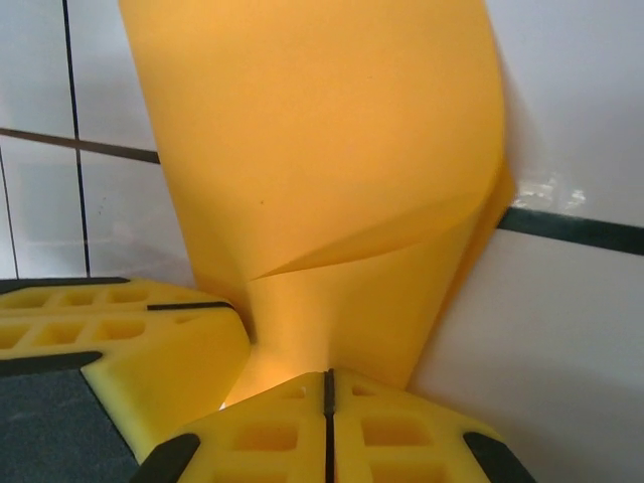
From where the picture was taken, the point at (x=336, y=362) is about 94 millimeters away.
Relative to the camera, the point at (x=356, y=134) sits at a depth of 80 millimeters.
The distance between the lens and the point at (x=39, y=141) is 182 millimeters.
